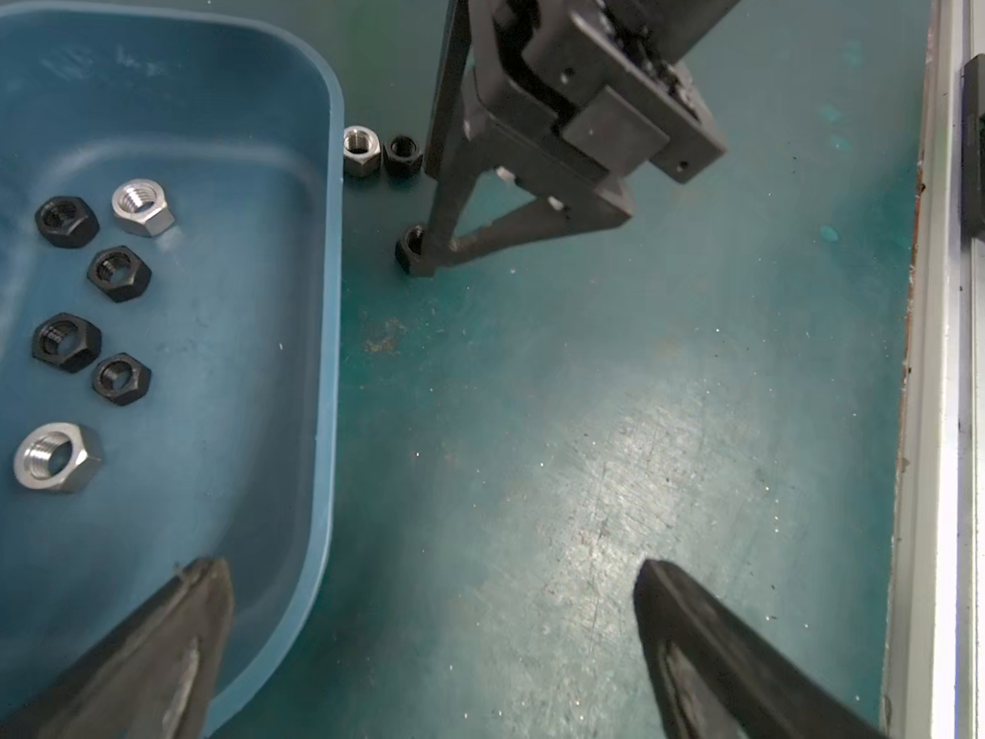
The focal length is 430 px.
Input: If your eyes travel up the frame, which of the silver nut at (38, 471) or the black nut at (120, 273) is the final one they meet?
Output: The black nut.
Input: If this image were spun half a turn, would the gripper appear left of the silver nut at (38, 471)?
Output: Yes.
